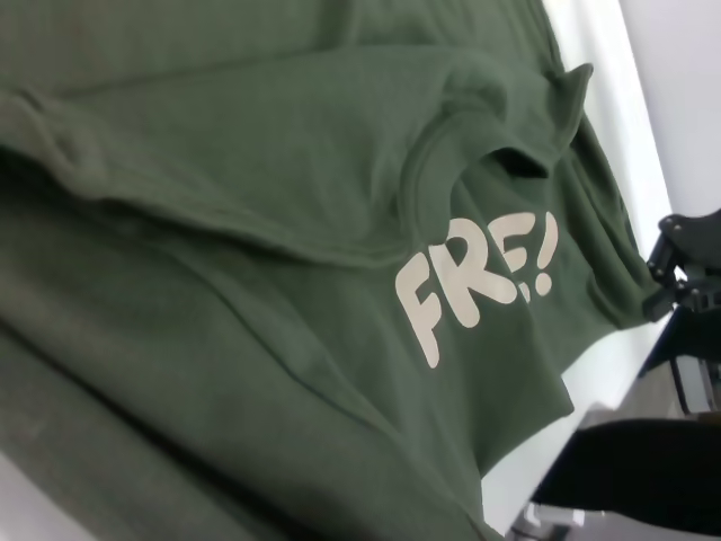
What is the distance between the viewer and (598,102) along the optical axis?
623mm

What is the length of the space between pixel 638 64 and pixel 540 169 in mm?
422

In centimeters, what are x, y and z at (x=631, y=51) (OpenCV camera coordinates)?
(31.4, -25.3, 78.4)

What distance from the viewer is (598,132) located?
60.4 cm

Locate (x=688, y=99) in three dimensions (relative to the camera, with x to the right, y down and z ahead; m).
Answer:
(0.371, -0.194, 0.767)

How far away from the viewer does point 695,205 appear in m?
0.79

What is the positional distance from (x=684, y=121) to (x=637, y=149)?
0.346ft

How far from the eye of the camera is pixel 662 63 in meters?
0.77

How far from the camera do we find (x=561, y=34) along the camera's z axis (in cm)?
56.3

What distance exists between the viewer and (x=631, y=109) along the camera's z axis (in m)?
0.73

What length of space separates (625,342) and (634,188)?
0.589 ft

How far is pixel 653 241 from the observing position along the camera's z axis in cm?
69.9

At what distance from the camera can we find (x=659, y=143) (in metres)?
0.79

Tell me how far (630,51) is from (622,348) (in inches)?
15.15

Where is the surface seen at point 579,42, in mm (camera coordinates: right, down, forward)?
(197, -203, 604)

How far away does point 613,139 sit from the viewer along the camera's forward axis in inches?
25.30

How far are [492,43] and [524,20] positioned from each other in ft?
0.24
